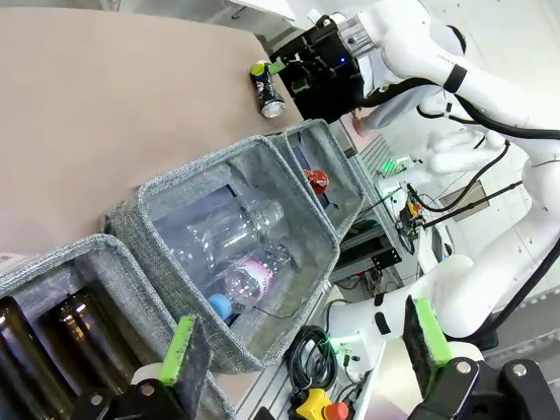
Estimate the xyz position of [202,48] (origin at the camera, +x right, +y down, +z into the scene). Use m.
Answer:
(-0.161, -0.331, 0.693)

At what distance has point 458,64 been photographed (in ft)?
1.845

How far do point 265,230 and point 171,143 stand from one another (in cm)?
20.3

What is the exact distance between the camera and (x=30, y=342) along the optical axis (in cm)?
22.0

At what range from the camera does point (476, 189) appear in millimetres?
2225

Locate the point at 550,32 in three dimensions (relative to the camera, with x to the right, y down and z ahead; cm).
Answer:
(228.9, -153.0, 225.8)

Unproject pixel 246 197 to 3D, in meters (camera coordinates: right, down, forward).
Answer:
(-0.054, -0.020, 0.588)

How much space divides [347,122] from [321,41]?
1.187 metres

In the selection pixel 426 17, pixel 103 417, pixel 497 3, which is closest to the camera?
pixel 103 417

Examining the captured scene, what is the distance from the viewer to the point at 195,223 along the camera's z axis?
1.589 feet

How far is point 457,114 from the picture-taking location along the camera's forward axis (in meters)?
1.612

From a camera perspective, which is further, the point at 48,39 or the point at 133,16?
the point at 133,16

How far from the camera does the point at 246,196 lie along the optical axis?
1.930 ft

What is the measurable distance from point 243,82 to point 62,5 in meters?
1.439

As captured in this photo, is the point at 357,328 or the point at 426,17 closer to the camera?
the point at 426,17

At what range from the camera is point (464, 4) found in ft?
8.207

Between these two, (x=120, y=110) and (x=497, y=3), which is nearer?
(x=120, y=110)

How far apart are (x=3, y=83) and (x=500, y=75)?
3321mm

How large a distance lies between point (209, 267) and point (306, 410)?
1.306ft

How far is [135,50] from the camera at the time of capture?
522 millimetres

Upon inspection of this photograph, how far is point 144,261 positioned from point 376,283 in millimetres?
2661

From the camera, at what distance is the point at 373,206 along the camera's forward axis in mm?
1865

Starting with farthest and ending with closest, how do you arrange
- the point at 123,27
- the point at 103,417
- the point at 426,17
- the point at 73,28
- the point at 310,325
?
the point at 310,325
the point at 426,17
the point at 123,27
the point at 73,28
the point at 103,417
